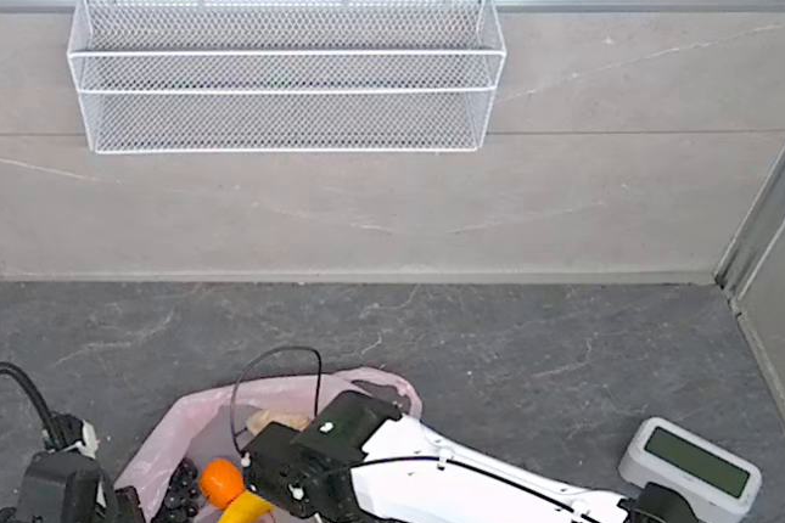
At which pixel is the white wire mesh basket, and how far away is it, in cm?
(149, 79), 90.1 cm
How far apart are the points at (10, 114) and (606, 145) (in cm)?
73.1
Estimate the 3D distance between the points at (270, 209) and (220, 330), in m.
0.174
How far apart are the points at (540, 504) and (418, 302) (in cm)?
68.3
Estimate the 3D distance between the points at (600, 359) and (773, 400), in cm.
24.2
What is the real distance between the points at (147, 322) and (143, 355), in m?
0.055
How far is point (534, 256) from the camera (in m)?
1.239
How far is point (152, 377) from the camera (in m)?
1.131
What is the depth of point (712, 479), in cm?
97.8
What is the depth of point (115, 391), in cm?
111.2
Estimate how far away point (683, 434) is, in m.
1.018
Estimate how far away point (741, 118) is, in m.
1.074
